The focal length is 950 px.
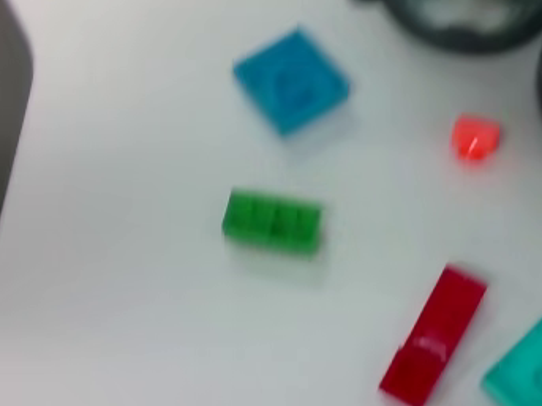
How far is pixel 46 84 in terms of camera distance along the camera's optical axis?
36.5cm

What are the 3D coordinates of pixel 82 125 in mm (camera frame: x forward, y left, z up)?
(356, 67, 28)

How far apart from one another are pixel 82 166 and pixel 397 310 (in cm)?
12.3

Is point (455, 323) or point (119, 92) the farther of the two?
point (119, 92)

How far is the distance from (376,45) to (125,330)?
0.141 m

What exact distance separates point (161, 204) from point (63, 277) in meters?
0.041

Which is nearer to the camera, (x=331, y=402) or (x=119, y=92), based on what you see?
(x=331, y=402)

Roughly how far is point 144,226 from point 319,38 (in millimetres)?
99

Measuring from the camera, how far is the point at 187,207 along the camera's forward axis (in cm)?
33.8

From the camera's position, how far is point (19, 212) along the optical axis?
1.123 feet

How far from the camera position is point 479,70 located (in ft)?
1.163

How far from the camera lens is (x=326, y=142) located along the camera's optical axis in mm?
345

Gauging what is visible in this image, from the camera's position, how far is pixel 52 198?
343 mm

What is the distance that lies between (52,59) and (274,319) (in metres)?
0.134

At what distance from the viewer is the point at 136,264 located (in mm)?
330

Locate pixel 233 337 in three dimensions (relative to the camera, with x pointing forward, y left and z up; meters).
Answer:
(0.315, 0.012, -0.044)

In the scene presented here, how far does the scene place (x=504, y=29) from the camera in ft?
1.126

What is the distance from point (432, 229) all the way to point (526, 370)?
6.0 centimetres

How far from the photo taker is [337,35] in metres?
0.366

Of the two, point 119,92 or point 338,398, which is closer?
point 338,398

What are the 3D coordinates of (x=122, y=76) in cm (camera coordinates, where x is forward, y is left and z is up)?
(36.5, 5.5, 4.7)
